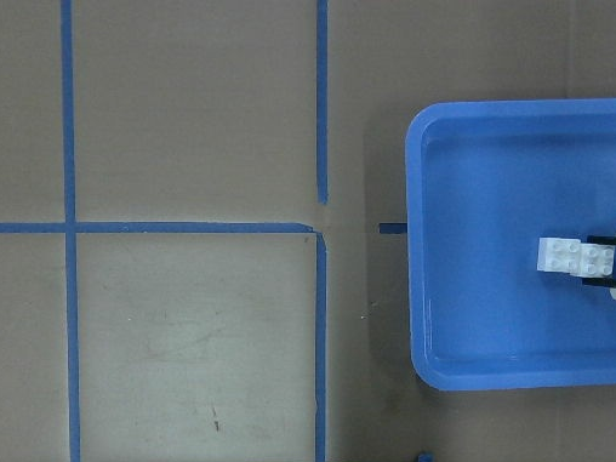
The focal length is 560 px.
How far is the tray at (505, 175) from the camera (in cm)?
51.7
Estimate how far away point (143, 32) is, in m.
0.53
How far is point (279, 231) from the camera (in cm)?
54.3
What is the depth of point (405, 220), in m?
0.55
